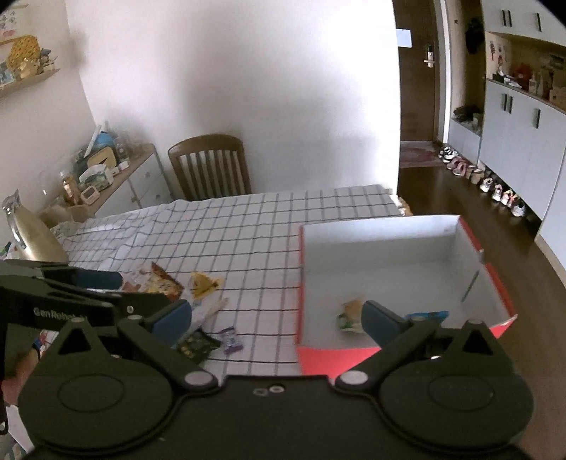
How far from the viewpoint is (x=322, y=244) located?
0.427 metres

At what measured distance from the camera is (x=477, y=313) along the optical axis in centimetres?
30.2

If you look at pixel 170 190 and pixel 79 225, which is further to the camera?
pixel 170 190

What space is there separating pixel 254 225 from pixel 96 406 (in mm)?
574

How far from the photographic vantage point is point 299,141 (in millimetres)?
1222

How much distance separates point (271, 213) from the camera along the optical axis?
0.635m

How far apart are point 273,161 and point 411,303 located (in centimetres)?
107.8

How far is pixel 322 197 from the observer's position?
2.144ft

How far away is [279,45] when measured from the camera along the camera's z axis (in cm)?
91.9

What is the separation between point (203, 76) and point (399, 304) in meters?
1.206

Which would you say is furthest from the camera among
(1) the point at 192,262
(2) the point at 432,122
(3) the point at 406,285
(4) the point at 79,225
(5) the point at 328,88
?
(2) the point at 432,122

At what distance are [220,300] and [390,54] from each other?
1208 mm

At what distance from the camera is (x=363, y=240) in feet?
1.367

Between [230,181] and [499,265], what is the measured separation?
1.687 metres

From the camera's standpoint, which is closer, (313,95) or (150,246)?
(150,246)

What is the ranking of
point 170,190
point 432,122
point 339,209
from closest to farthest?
point 339,209, point 170,190, point 432,122

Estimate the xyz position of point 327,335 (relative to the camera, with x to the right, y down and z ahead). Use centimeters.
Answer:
(7.3, 14.0, 36.7)

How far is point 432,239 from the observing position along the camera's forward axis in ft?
1.307

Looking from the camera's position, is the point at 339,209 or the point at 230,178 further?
the point at 230,178

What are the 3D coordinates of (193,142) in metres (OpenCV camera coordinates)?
(-0.423, -0.492, 1.208)

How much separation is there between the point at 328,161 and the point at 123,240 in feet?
3.339

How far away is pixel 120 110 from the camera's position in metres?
1.108

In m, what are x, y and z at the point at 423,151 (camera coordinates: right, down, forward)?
(1.580, -0.966, 2.425)
